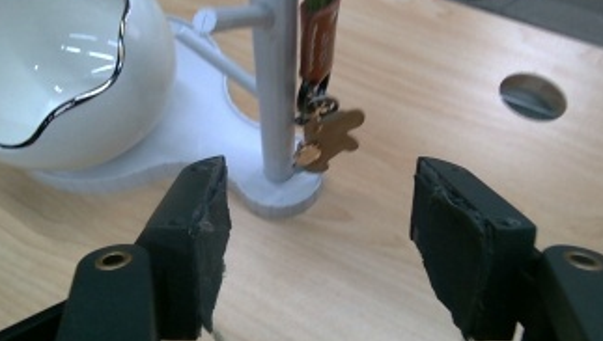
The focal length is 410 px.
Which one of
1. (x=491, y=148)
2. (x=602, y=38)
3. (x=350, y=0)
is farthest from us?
(x=602, y=38)

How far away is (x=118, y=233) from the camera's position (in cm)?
24.9

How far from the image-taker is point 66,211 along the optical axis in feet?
0.841

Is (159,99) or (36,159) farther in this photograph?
(159,99)

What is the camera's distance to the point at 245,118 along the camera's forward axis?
11.06 inches

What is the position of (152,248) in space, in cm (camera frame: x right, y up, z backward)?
(-2.7, -1.4, -7.2)

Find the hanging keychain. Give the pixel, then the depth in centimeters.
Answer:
(320, 120), 20.8 centimeters

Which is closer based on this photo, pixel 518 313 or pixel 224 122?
pixel 518 313

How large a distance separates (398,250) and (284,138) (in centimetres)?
9.8

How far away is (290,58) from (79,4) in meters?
0.171

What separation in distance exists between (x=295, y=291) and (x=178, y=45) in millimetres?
213

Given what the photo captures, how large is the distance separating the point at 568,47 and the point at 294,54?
0.291 metres

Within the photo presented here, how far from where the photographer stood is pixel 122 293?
0.060 metres

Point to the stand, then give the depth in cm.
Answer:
[279,82], 18.6 cm

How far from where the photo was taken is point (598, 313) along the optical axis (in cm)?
5.8

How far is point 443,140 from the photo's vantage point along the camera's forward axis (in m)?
0.292

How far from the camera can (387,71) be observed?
327mm

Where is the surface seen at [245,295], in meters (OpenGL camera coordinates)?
(-0.032, -0.071, -0.231)

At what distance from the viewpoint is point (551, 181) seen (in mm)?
276
